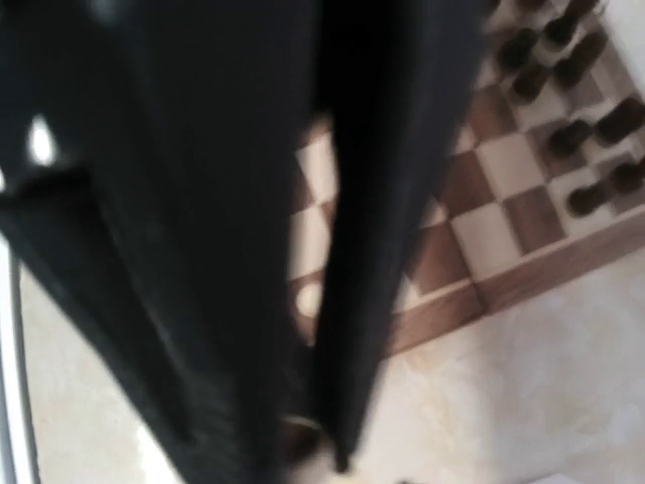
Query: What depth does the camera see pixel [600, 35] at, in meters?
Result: 0.23 meters
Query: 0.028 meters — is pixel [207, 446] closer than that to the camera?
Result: No
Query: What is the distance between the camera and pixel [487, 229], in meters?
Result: 0.25 meters
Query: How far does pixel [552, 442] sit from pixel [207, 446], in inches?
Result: 10 inches
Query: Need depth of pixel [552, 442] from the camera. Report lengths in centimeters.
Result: 26 centimeters
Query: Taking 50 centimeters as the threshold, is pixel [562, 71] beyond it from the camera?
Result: No
